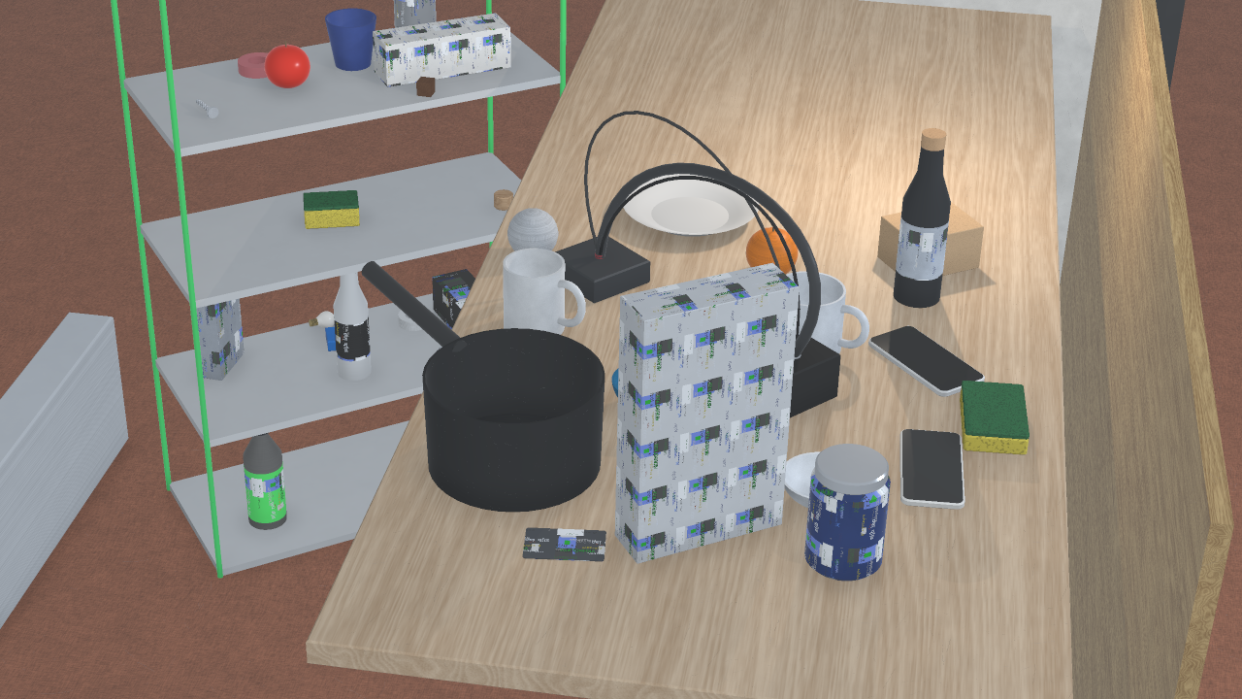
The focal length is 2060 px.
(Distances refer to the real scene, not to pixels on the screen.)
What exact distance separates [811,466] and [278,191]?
286.3 centimetres

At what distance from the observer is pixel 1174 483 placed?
2.032 m

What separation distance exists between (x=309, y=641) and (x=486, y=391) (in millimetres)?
437

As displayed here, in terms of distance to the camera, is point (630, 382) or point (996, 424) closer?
point (630, 382)

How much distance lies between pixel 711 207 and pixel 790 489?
2.349ft

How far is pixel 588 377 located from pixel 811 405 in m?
0.281

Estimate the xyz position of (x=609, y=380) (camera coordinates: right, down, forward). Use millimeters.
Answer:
(-13, 37, 2471)

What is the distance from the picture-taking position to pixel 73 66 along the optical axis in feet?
18.114

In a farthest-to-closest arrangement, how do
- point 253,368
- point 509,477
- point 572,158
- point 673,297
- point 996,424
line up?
point 253,368 → point 572,158 → point 996,424 → point 509,477 → point 673,297

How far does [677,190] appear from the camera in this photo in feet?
9.463

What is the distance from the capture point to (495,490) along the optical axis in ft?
7.294

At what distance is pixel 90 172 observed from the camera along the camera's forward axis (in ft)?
16.356

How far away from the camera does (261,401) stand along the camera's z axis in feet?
11.816

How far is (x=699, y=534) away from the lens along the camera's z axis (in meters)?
2.180

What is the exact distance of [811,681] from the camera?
2008 mm

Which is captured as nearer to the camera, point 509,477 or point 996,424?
point 509,477

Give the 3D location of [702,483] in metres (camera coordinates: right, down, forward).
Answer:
(0.084, 0.140, 2.146)

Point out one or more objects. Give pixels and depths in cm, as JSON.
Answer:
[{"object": "phone", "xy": [931, 469], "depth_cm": 230.9}, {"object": "pot", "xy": [506, 394], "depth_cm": 238.4}]
